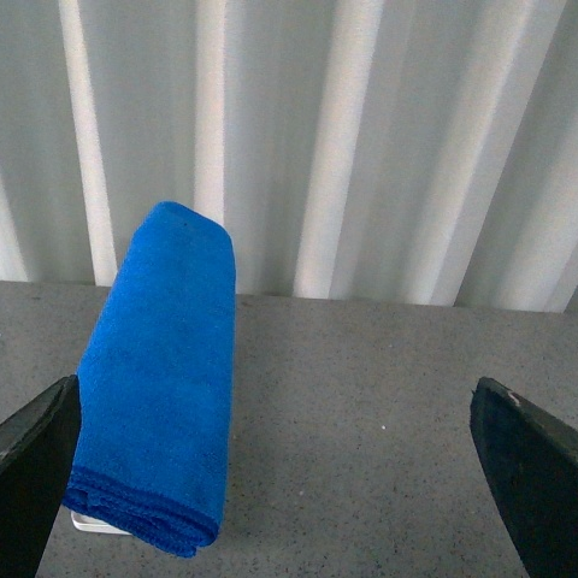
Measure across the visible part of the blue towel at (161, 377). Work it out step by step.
True size ≈ 11.0 cm
Endpoints: (78, 369), (231, 385)
Size in pixels = sqrt((231 - 78)^2 + (385 - 369)^2) = 154 px
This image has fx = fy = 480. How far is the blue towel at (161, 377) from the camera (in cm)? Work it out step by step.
Depth = focal length * true size / size in pixels = 480 * 11.0 / 154 = 34.3 cm
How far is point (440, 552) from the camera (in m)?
0.372
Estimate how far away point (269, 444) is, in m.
0.455
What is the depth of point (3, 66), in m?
0.552
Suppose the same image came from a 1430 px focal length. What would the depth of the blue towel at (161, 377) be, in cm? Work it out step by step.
Depth = focal length * true size / size in pixels = 1430 * 11.0 / 154 = 102.1 cm
